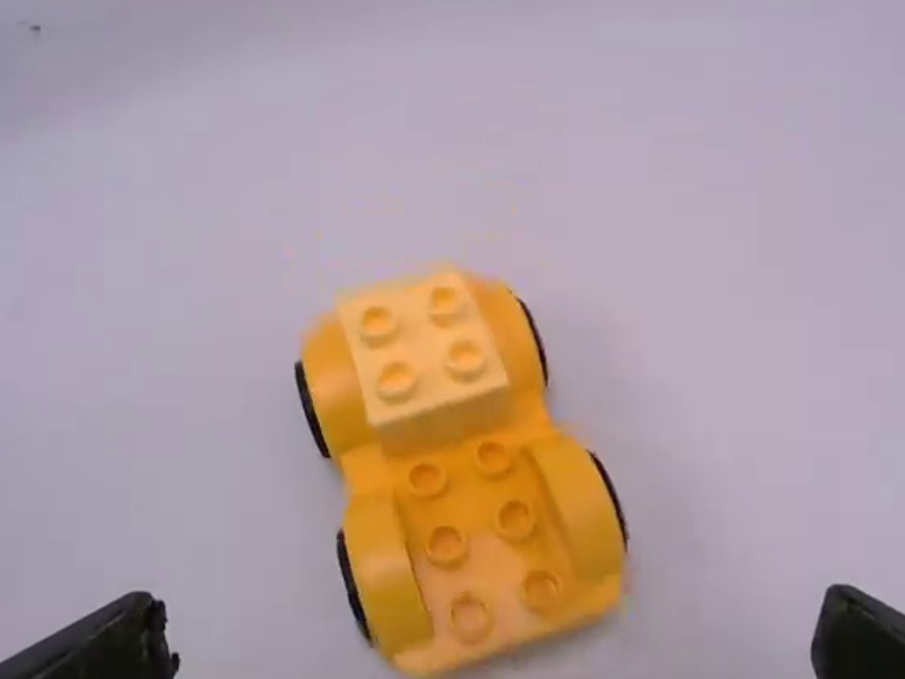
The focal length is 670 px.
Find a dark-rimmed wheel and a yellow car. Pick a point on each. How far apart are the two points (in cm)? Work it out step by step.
Dark-rimmed wheel: at (301, 376), depth ~ 16.2 cm
Yellow car: at (482, 538), depth ~ 14.5 cm
Gap across the image ~ 5.6 cm
Depth gap = 16.2 - 14.5 = 1.7 cm
Straight-line distance = sqrt(gap across the image**2 + depth gap**2) = sqrt(5.6**2 + 1.7**2) = 5.9 cm
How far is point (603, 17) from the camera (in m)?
0.282
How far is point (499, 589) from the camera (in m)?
0.139
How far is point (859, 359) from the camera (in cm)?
18.9
